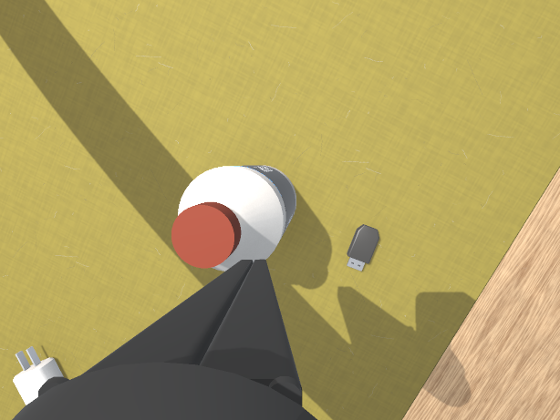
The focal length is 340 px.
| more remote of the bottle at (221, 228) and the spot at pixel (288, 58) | the spot at pixel (288, 58) |
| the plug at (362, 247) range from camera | 0.296 metres |
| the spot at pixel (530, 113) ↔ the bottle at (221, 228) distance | 0.277 metres |
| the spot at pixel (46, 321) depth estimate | 0.355 metres |
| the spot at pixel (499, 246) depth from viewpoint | 0.290 metres |
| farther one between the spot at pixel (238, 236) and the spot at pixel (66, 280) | the spot at pixel (66, 280) |
